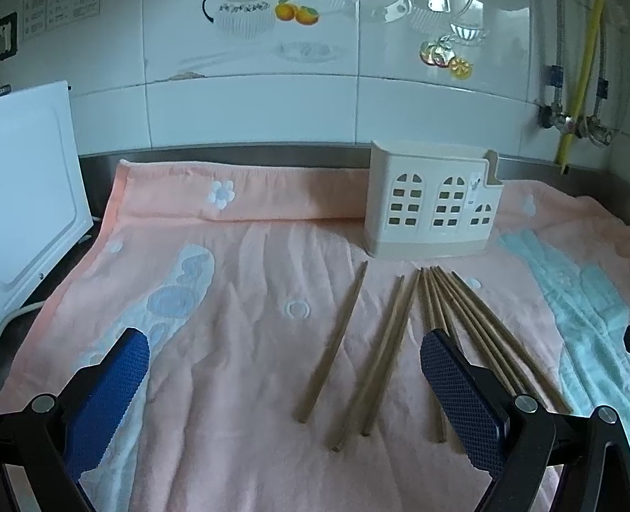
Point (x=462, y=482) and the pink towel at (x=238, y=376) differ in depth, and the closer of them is point (x=462, y=482).
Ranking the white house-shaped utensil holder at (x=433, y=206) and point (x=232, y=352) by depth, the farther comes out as the white house-shaped utensil holder at (x=433, y=206).
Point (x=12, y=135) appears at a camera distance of 9.8 inches.
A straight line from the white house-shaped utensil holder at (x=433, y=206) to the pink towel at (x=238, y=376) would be 11.9 inches long.
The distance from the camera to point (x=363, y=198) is 20.0 inches.
